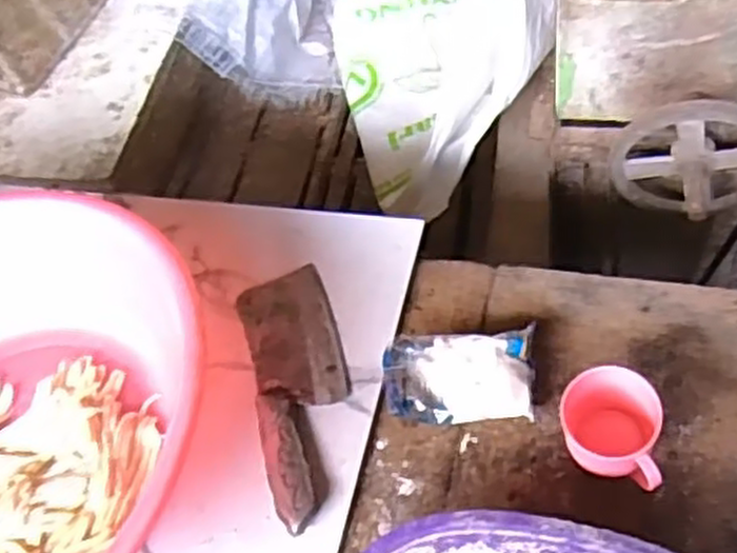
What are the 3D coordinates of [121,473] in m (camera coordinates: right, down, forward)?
(-0.199, 0.162, 0.705)

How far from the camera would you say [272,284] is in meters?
0.81

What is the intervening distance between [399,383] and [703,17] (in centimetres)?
55.2

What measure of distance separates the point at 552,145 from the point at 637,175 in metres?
0.13

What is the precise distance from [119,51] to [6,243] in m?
0.66

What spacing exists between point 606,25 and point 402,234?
36.8 centimetres

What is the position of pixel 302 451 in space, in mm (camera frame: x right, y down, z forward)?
(-52, 146, 693)

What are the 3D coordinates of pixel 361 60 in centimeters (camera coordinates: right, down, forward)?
(-0.6, -33.7, 127.4)

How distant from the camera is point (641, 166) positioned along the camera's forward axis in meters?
0.99

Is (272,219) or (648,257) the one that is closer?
(272,219)

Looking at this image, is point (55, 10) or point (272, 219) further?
point (55, 10)

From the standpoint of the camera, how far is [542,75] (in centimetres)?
111.5

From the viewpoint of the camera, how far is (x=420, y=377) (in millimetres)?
698

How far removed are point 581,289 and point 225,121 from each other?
966mm

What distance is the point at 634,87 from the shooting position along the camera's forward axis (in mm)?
988

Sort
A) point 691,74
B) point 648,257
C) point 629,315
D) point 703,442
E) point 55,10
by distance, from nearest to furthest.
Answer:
point 703,442
point 629,315
point 691,74
point 648,257
point 55,10

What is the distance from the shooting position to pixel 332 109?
4.784 ft

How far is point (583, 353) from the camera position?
70.2cm

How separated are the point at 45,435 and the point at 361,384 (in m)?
0.28

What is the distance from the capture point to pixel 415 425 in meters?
0.70

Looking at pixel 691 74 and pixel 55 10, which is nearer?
pixel 691 74

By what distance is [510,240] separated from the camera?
3.633 ft

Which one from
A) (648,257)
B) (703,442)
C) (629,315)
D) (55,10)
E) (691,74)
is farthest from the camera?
(55,10)
